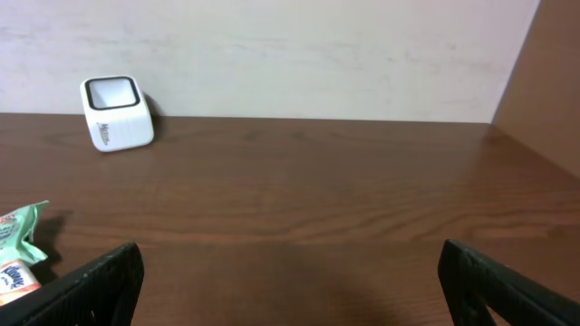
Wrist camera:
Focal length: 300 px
Taken left-right from the claw, the scanner is located 10.3 inches to the left.
Taken left-right from the claw, the wipes pack is located 10.0 inches to the left.
Counting only the direction the gripper points, the scanner is ahead of the jaw tips by 14.2 inches.
